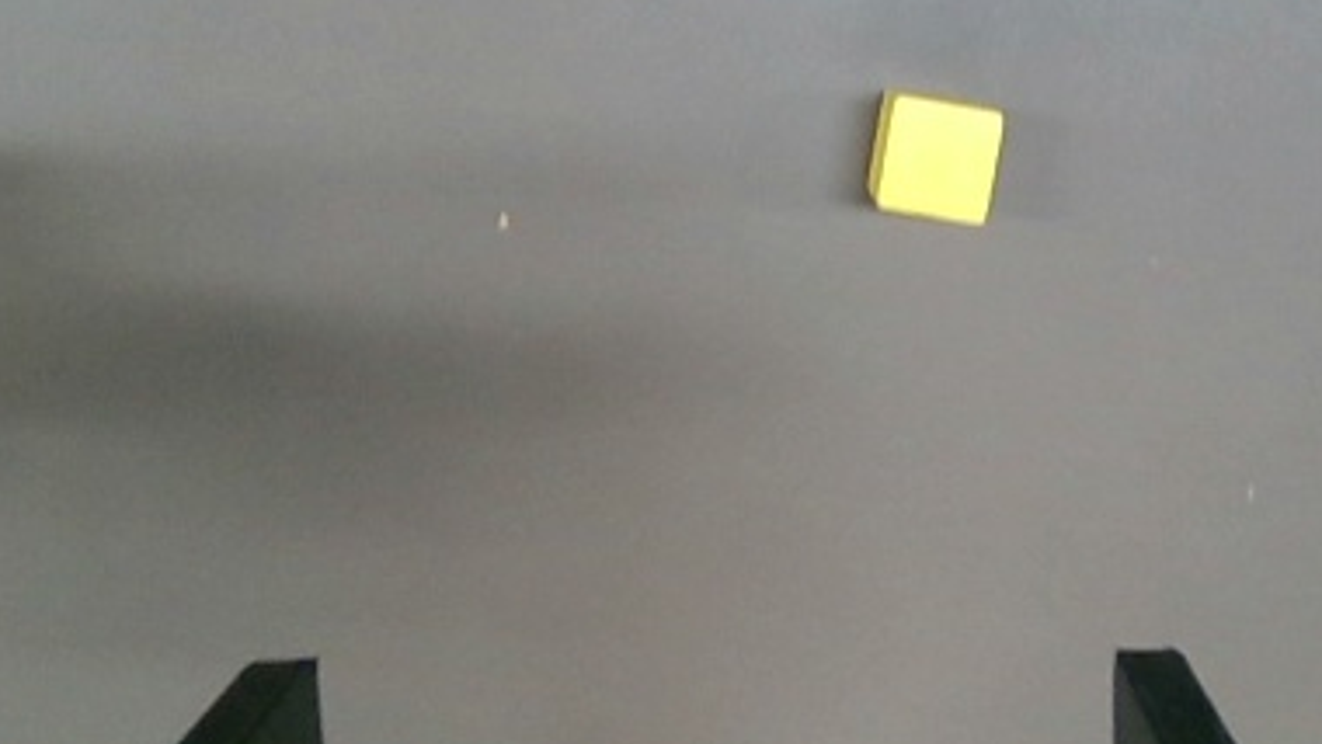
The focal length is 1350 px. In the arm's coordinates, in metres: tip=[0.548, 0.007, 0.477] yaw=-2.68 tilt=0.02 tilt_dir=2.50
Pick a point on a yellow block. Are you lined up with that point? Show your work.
Yellow block: pixel (934, 158)
Where the gripper would land: (768, 184)
Error right in the picture ≈ 0.073 m
Error up in the picture ≈ 0.017 m
Picture right, in the arm's axes = (cos(yaw), sin(yaw)) = (cos(-2.68), sin(-2.68)) = (-0.895, -0.445)
Picture up, in the arm's axes = (-sin(yaw), cos(yaw)) = (0.445, -0.895)
Move = error right × picture right + error up × picture up = 0.073 × (-0.895, -0.445) + 0.017 × (0.445, -0.895) = (-0.058, -0.048) m
Target = tip + move = (0.548, 0.007) + (-0.058, -0.048) = (0.490, -0.041) m
Length of the move = √((-0.058)² + (-0.048)²) = 0.075 m
Lined up (within 0.02 m)? 0.075 ≥ 0.02, so no
